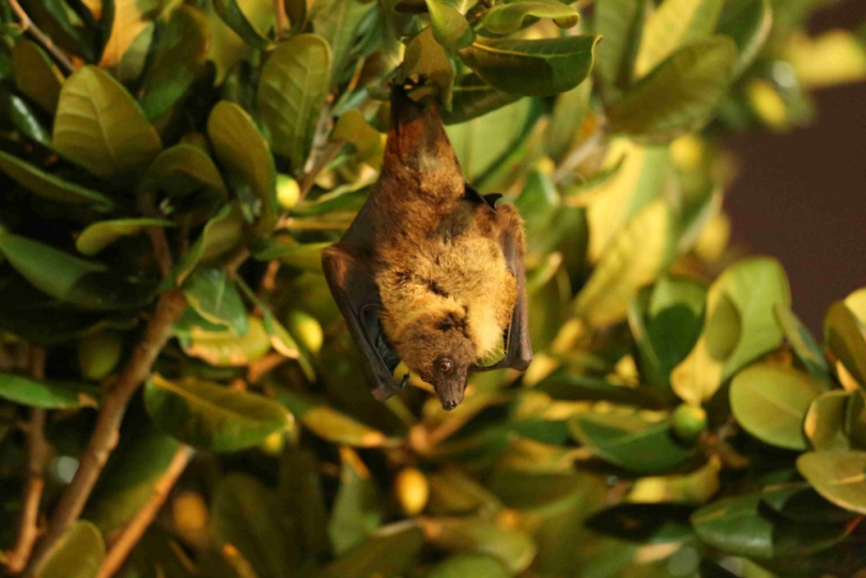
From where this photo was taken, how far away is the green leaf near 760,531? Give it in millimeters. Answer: 781 millimeters
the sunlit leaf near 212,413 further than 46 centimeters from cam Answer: yep
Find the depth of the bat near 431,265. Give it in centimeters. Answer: 65.8 centimeters
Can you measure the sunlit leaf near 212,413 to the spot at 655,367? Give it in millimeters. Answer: 330 millimeters
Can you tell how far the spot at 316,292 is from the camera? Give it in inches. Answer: 33.0 inches
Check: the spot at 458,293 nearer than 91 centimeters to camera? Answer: yep
